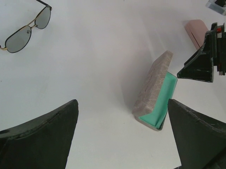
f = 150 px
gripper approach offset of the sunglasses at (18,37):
0.176 metres.
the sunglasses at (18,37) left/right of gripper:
Left.
